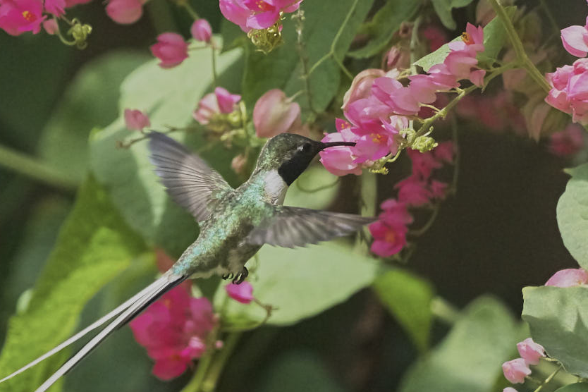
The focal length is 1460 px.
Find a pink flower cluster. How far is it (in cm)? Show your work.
Position in the image: (397, 106)
Edge pixels: (323, 164), (482, 40)
Span in the image = sqrt((482 - 323)^2 + (164 - 40)^2) = 202 px
Real span ≈ 5.1 cm
Depth = focal length * real span / span in the image = 1460 * 5.1 / 202 = 36.9 cm
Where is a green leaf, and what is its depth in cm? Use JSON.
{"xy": [58, 311], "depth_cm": 49.2}
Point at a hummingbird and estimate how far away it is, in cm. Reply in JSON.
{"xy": [213, 240], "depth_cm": 39.9}
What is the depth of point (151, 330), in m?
0.480
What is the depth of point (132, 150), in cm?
48.5
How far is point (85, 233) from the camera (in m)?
0.499
